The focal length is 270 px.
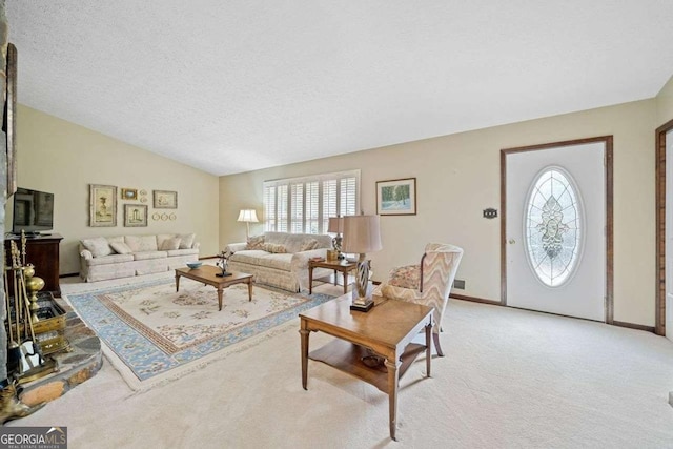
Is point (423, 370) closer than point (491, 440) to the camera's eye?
No

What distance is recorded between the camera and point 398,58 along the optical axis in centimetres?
260

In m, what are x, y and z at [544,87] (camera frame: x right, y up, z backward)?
(2.19, 1.44, -2.82)

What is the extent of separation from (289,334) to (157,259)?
467cm

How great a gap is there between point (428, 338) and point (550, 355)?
1277 millimetres

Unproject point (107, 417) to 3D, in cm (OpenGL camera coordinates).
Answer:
(-140, -118, -164)

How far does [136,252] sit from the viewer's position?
5.82 metres

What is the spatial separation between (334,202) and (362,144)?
1.26 meters

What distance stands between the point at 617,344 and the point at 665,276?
0.91 meters

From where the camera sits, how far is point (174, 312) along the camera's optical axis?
3381mm

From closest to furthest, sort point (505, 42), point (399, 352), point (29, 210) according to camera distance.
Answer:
point (399, 352)
point (505, 42)
point (29, 210)

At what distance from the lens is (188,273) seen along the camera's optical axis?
4000 millimetres

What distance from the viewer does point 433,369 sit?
2.18 m

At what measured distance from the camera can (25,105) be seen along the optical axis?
4.97m

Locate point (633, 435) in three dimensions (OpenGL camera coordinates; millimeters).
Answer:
(1684, -1198, -1519)

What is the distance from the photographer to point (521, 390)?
191cm

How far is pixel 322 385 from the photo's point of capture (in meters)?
1.98

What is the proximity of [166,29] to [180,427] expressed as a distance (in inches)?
135

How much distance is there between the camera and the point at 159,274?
5.64 metres

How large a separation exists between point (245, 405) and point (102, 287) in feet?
14.7

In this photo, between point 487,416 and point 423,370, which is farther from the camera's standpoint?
point 423,370

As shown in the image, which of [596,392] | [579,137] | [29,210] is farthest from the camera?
[29,210]

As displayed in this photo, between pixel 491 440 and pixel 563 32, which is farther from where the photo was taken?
pixel 563 32
